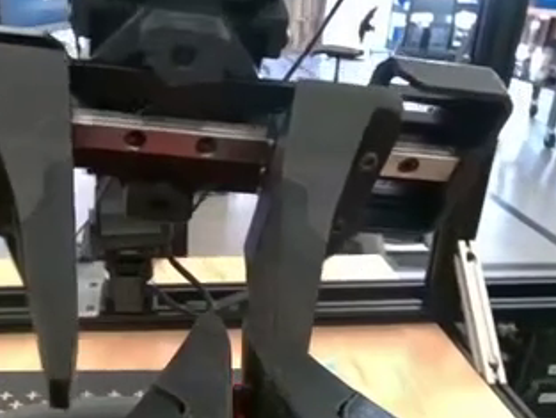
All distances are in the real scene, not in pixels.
the spot at [89, 123] distance from the spot at [190, 80] - 1.1 inches
point-to-point distance the spot at [500, 319]–the spot at [363, 137] - 25.0 inches
the spot at [27, 22] depth (from camera) - 36.4 inches
